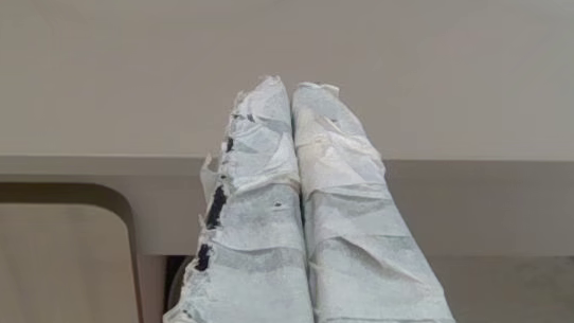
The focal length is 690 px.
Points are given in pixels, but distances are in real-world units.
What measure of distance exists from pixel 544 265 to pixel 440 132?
21.87 inches

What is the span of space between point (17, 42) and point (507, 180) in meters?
0.307

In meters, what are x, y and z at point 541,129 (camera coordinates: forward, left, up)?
(0.407, -0.144, 0.019)

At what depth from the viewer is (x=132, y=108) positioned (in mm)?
389

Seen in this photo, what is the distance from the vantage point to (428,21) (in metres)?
0.476

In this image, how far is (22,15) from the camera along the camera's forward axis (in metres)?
0.445

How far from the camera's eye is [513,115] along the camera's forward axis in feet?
1.358

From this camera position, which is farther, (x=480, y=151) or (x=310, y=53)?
(x=310, y=53)

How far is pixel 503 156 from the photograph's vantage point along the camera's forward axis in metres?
0.389

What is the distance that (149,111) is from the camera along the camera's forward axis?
15.29 inches

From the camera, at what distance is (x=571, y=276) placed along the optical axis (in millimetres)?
872

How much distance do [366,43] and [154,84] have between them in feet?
0.464

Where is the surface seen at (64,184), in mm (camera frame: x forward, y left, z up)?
(380, 125, -13)

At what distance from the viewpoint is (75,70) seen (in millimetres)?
408

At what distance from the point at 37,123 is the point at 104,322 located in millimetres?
160

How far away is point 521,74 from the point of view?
0.444 m

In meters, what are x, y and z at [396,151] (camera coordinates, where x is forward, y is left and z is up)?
(0.382, -0.059, 0.006)

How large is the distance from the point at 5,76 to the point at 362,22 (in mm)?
233

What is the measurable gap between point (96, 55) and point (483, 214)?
9.95 inches
